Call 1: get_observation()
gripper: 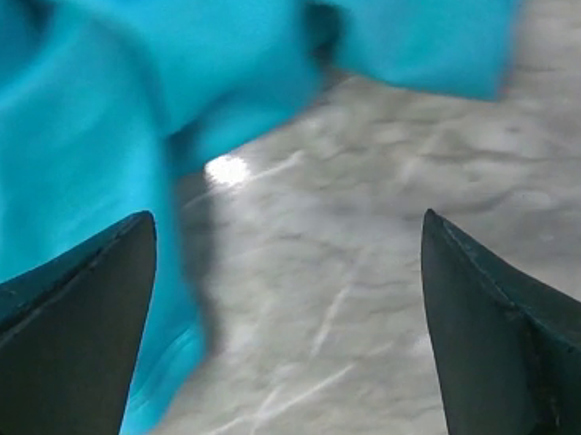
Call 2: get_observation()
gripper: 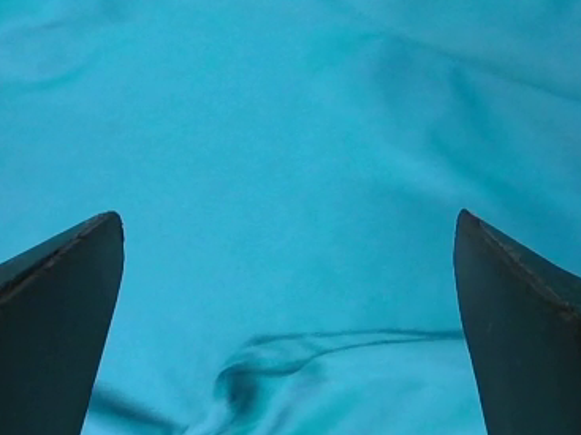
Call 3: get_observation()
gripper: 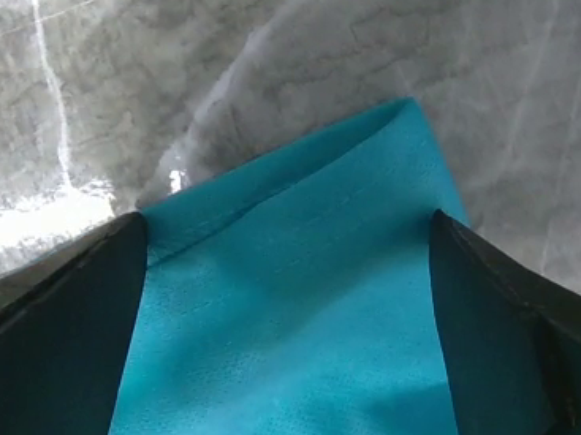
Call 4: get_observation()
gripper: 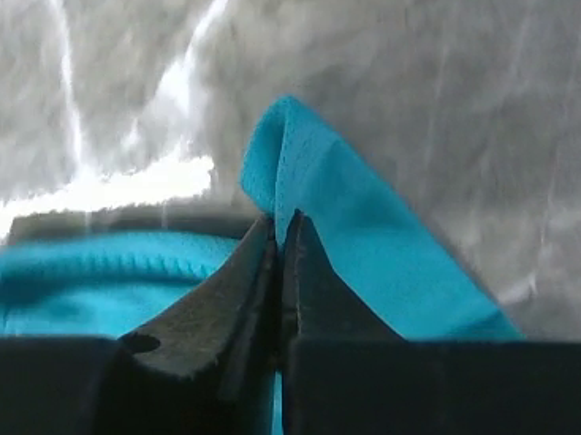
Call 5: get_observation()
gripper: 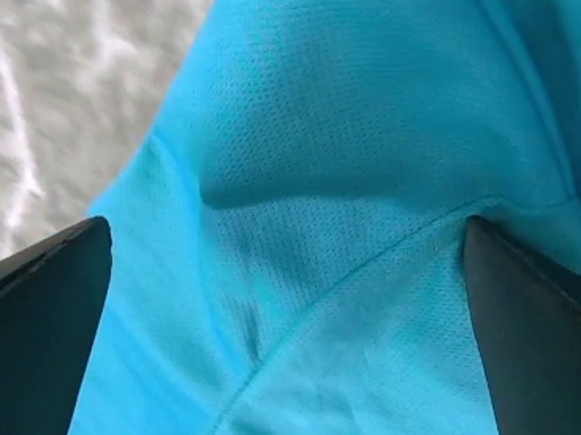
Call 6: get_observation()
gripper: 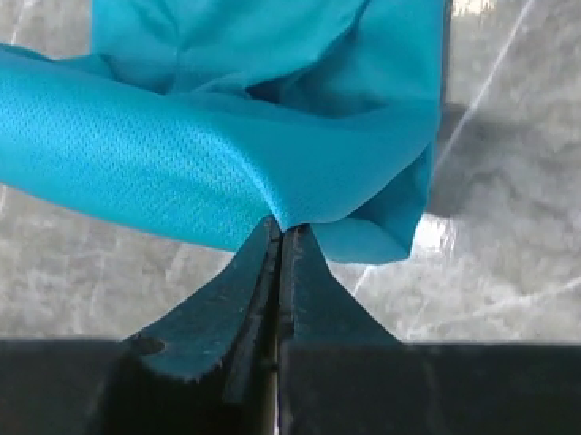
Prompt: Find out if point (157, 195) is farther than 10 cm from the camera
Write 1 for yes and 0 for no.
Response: 1

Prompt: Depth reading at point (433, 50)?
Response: 28.2 cm

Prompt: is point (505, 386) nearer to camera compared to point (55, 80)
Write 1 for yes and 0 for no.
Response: 1

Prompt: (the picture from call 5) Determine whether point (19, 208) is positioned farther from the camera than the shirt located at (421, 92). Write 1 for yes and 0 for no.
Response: 1

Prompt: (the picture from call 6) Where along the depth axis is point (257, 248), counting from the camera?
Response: 11.8 cm

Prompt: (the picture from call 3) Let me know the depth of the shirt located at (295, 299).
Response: 15.6 cm

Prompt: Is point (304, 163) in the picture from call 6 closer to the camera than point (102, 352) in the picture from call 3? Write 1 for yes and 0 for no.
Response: 0

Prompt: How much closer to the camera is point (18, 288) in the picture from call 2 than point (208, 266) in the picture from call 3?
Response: 5.3 cm

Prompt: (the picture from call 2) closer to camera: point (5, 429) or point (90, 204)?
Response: Point (5, 429)

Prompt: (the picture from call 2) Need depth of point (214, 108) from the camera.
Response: 26.3 cm

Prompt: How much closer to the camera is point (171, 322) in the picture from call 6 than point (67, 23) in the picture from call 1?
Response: 8.9 cm

